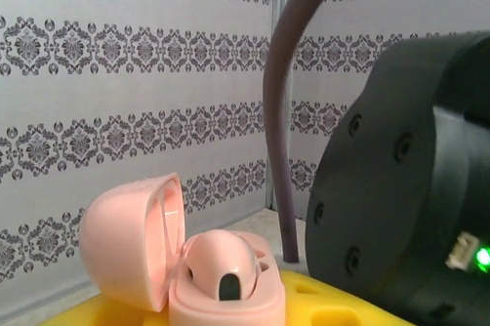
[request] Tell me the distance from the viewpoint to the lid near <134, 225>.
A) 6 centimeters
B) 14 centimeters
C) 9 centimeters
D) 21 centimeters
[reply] A)
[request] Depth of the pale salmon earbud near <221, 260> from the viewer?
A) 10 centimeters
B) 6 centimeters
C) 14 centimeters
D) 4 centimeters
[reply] B)
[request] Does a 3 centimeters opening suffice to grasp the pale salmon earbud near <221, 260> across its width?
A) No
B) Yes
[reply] B)
